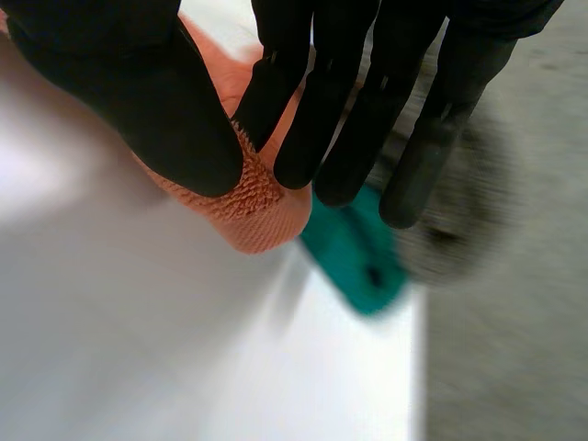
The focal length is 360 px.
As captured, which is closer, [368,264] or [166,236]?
[166,236]

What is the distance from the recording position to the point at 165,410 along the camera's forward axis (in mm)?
127

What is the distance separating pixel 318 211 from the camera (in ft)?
0.720

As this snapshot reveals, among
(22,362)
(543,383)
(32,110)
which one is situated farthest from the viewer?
(543,383)

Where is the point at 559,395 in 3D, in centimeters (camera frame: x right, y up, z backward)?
(56.9, -37.6, -75.8)

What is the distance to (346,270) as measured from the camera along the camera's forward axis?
0.222 meters

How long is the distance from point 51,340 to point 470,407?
989 millimetres

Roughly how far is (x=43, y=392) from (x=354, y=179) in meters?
0.121

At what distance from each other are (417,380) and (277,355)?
12.6 centimetres

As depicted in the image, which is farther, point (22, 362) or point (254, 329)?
point (254, 329)

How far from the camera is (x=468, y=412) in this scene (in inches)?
34.15

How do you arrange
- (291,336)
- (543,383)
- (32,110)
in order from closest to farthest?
(32,110), (291,336), (543,383)

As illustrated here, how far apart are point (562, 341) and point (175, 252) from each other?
2.676 feet

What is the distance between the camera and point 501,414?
32.97 inches

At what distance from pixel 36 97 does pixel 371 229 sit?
177 millimetres

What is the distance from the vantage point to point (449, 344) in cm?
78.4

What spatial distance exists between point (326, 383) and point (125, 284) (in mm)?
112

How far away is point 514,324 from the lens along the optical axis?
71.0 cm

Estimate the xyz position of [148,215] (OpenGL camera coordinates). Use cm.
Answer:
(-6.5, 0.1, -16.4)

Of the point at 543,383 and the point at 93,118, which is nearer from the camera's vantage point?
the point at 93,118

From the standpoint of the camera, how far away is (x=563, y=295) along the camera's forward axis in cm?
64.9

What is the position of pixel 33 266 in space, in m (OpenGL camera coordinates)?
(-0.088, -0.017, -0.122)

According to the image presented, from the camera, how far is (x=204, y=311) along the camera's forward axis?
159mm
